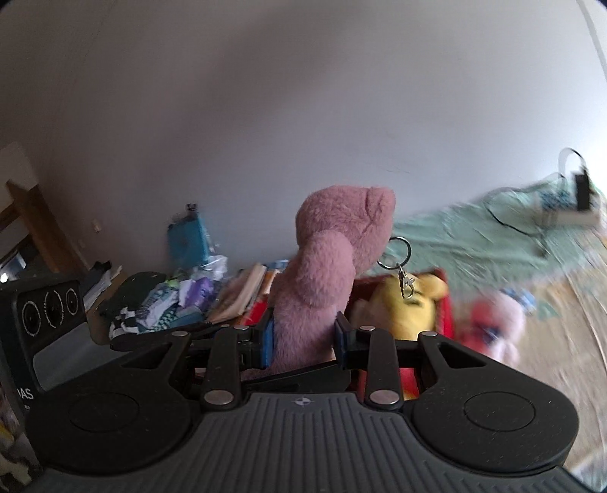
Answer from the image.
Could you check if the small pink plush at pixel (x=501, y=322) is closer to the camera than 4 in? If something is missing from the image, reply "n/a".

No

Does this frame include the bear?

Yes

What's the distance from my viewpoint to the point at (x=302, y=47) (inches)?

It's about 21.1 in away.

Can you tell how far the yellow plush is from the camera (inches)? If something is missing from the image, reply "n/a".

Somewhere near 9.7 in.

Depth estimate for the point at (x=519, y=328), please. In inches, please.

Somewhere near 9.8 in.

